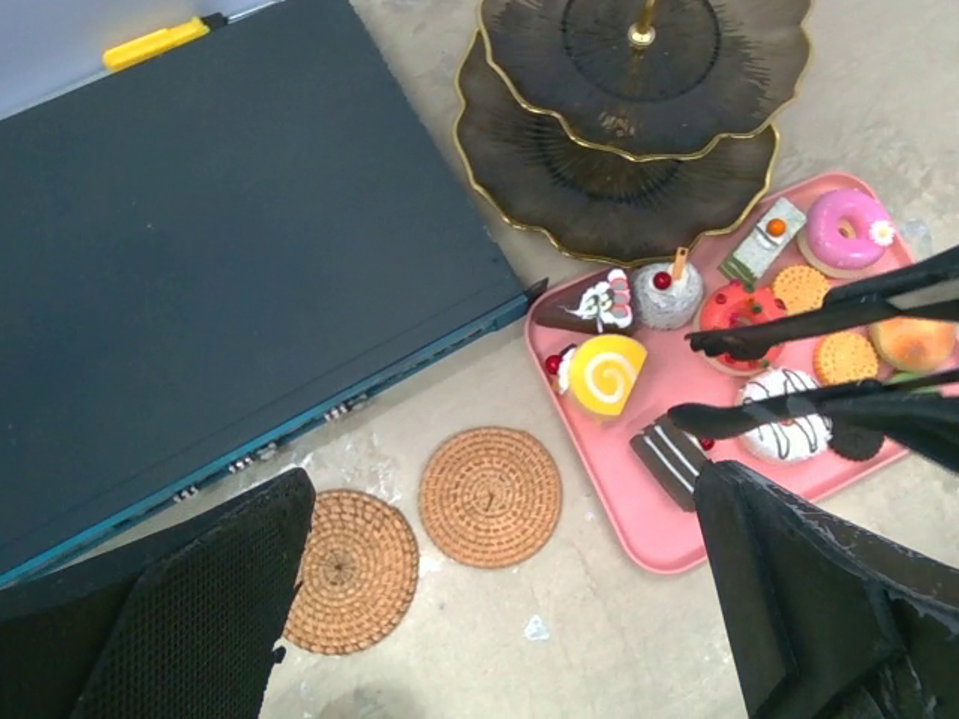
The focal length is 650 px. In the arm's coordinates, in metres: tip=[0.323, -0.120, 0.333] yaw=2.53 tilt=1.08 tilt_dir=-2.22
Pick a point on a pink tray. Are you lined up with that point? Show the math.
Pink tray: at (649, 542)
Going straight down, the gripper lands at: (507, 510)
Offset right in the image ≈ 0.101 m
Offset up in the image ≈ -0.023 m
Image right, in the arm's axes = (cos(yaw), sin(yaw)) = (cos(2.53), sin(2.53)) = (-0.819, 0.574)
Image up, in the arm's axes = (-sin(yaw), cos(yaw)) = (-0.574, -0.819)
Move = offset right × image right + offset up × image up = 0.101 × (-0.819, 0.574) + (-0.023) × (-0.574, -0.819) = (-0.070, 0.077) m
New position = tip + move = (0.323, -0.120) + (-0.070, 0.077) = (0.253, -0.043) m
Length of the move = √((-0.070)² + 0.077²) = 0.104 m
Lined up (within 0.02 m)? 0.104 ≥ 0.02, so no
